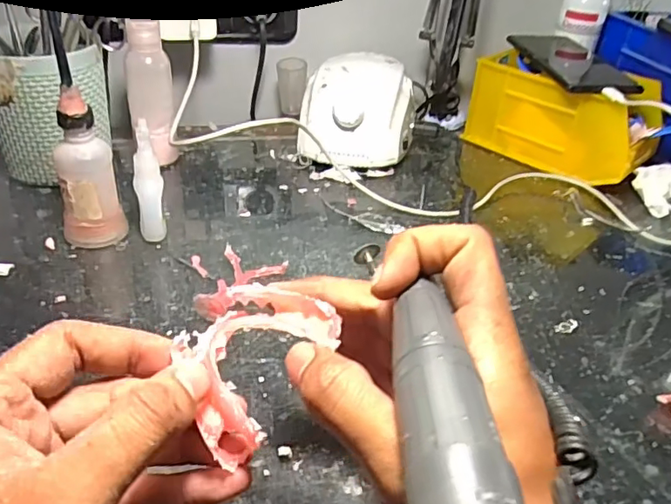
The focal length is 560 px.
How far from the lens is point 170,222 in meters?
0.439

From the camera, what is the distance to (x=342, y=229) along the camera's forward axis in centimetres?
45.0

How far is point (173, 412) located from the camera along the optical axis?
6.87 inches

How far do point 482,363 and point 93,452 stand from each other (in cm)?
12.0

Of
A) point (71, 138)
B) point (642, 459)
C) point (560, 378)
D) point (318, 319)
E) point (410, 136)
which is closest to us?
point (318, 319)

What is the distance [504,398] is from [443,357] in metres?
0.029

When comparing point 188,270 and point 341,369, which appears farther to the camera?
point 188,270

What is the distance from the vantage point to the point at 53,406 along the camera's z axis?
7.76 inches

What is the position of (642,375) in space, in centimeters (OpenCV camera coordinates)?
(18.7, 7.5, 34.4)

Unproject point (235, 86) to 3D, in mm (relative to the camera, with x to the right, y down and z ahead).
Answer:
(-107, -176, 603)

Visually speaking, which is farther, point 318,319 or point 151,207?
point 151,207

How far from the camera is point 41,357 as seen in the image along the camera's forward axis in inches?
7.59

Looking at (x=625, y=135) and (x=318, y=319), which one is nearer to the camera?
(x=318, y=319)

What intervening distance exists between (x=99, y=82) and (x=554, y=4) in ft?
1.617

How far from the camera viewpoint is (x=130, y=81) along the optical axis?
469 mm

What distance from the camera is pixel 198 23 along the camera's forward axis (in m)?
0.499

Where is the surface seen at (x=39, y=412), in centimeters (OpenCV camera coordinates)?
(-9.8, 5.4, 18.8)

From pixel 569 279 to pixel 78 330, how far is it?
342mm

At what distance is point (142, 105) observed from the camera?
479 millimetres

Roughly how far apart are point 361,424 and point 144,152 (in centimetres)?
28.5

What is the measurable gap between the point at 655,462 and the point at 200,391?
0.241 m

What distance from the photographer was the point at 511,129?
0.572 metres

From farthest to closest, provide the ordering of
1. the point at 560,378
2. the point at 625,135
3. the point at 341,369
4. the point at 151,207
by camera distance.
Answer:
the point at 625,135 → the point at 151,207 → the point at 560,378 → the point at 341,369
